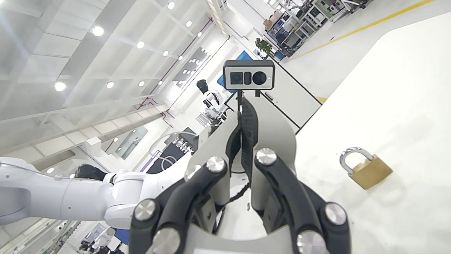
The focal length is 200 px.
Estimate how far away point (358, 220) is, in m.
0.238
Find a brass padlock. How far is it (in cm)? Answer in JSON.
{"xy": [366, 171], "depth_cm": 25.3}
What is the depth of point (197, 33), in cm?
616.4
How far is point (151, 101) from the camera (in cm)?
630.1
